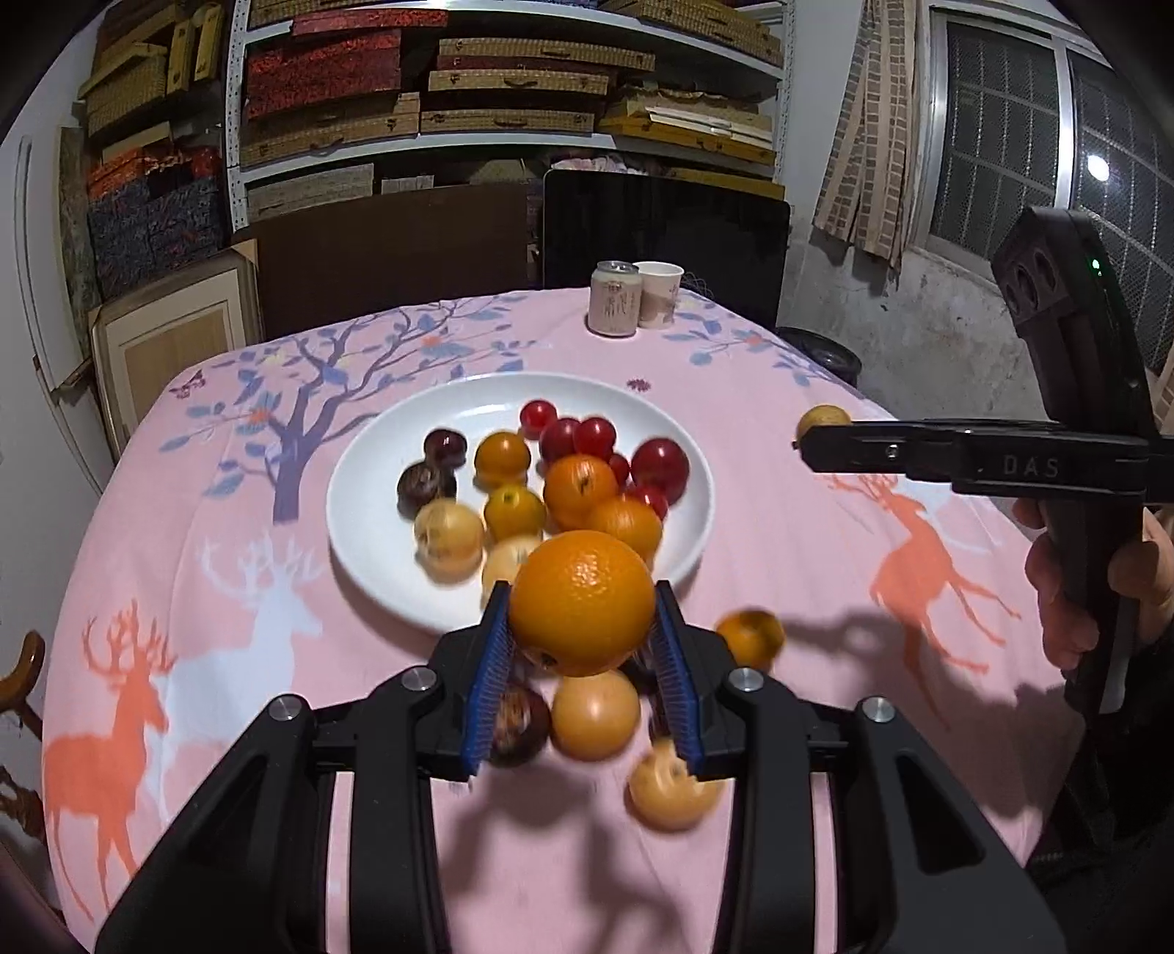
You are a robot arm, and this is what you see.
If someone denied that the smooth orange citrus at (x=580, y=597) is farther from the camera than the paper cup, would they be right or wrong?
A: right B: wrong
A: right
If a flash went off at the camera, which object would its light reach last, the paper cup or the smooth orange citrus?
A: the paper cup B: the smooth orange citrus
A: the paper cup
